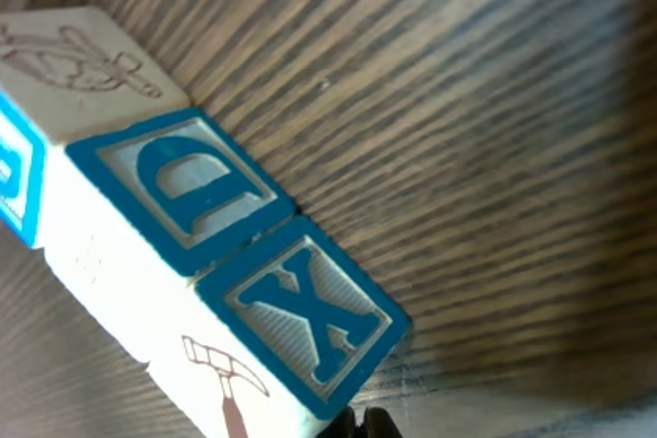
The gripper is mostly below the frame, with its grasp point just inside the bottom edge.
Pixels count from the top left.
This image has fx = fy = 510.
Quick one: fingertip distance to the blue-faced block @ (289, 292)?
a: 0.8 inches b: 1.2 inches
b: 1.2 inches

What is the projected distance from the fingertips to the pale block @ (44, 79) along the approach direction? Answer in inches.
0.6 inches.

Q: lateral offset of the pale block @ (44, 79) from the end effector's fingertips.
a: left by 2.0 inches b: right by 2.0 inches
a: left by 2.0 inches

